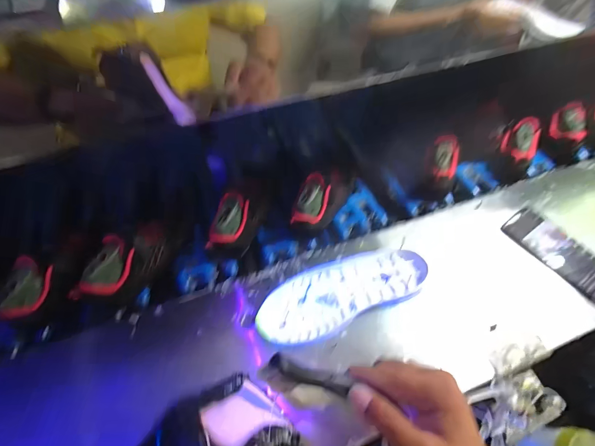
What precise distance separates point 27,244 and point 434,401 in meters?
0.525

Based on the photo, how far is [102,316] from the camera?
1.629 ft

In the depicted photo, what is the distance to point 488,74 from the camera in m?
0.694

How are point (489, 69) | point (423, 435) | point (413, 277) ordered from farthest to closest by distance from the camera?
point (489, 69) > point (413, 277) > point (423, 435)

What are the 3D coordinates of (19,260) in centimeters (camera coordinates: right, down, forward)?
(-37.7, 5.1, 42.0)

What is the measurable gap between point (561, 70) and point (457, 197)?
0.308 m

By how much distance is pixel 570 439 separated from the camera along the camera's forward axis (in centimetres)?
36.0

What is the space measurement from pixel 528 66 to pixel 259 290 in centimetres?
70.4

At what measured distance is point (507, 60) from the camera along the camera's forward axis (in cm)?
66.0

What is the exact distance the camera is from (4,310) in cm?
40.0

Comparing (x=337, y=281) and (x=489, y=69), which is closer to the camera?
(x=337, y=281)

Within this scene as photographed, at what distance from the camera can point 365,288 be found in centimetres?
43.5

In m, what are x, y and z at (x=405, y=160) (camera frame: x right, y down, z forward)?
(0.252, -0.145, 0.721)

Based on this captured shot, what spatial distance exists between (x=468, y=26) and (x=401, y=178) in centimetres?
34.2

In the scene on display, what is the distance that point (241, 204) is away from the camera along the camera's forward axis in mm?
487

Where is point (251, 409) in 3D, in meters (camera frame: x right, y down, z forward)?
(-0.035, 0.142, 0.236)

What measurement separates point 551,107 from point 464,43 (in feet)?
0.734

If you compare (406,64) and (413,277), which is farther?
(413,277)

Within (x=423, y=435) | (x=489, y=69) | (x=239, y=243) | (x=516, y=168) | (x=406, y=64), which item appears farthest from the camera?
(x=489, y=69)

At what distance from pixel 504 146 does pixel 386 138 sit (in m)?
0.230

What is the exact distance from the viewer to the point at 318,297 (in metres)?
0.431

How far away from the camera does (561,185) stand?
0.549 metres

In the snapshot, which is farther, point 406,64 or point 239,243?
point 239,243
